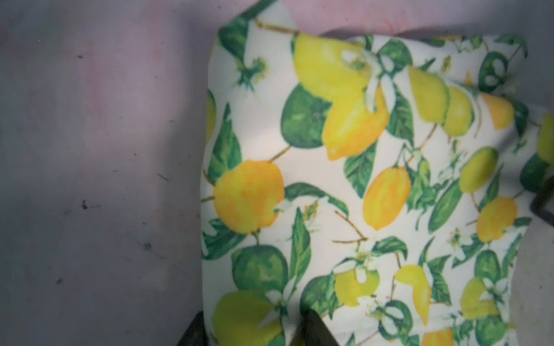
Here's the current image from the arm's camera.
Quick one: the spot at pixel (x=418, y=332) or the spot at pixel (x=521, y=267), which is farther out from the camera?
The spot at pixel (x=521, y=267).
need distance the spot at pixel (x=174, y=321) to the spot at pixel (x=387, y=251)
3.7 inches.
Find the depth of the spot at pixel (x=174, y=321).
3.4 inches.
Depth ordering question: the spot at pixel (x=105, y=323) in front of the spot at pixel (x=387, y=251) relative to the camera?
Yes.
